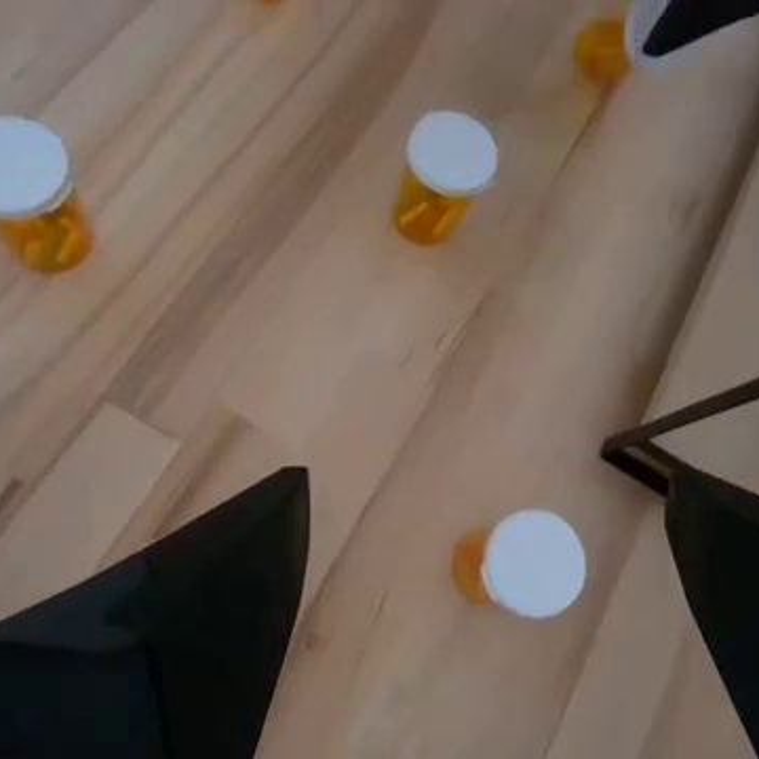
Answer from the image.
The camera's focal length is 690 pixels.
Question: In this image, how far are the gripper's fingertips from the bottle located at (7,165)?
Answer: 11.0 inches

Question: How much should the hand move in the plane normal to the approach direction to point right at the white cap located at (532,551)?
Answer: 1.2 inches to the right and 4.4 inches down

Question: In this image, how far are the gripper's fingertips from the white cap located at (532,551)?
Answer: 7.7 inches

